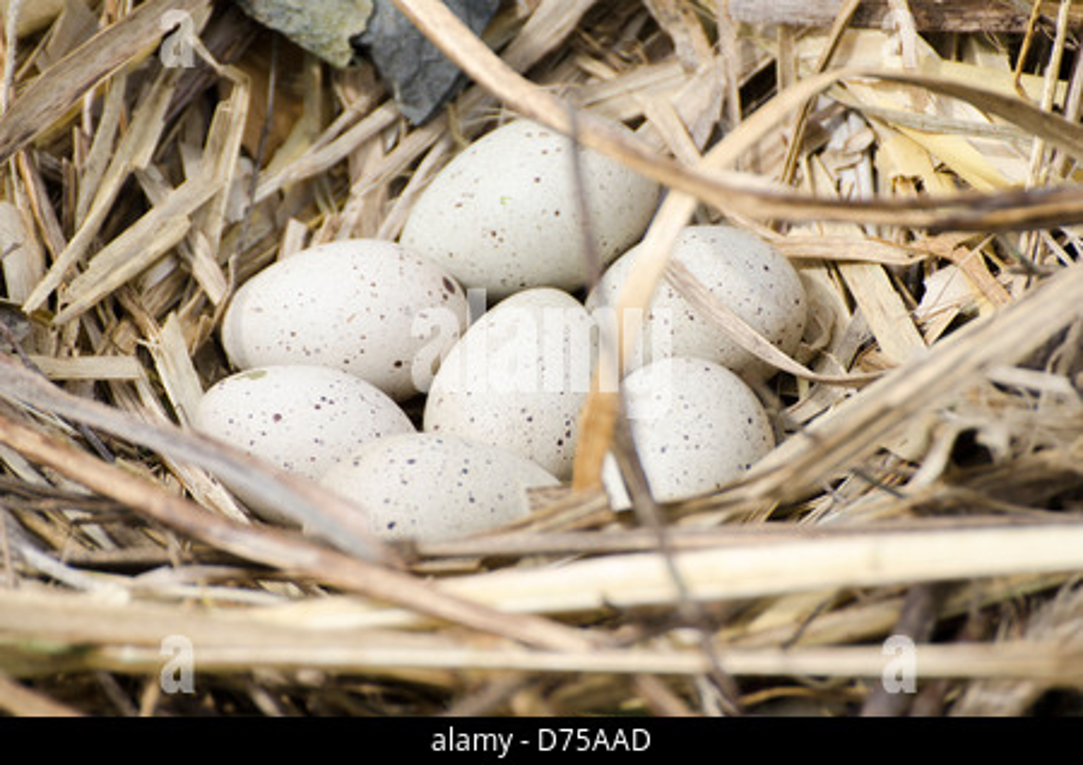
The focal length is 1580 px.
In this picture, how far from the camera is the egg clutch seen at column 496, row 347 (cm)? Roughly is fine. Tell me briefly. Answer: Depth: 28 centimetres.
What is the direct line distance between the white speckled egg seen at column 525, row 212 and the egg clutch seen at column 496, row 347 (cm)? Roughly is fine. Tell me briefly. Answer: Roughly 3 centimetres in a straight line.
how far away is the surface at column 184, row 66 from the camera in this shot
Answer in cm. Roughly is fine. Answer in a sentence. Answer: I'd estimate 31 centimetres.
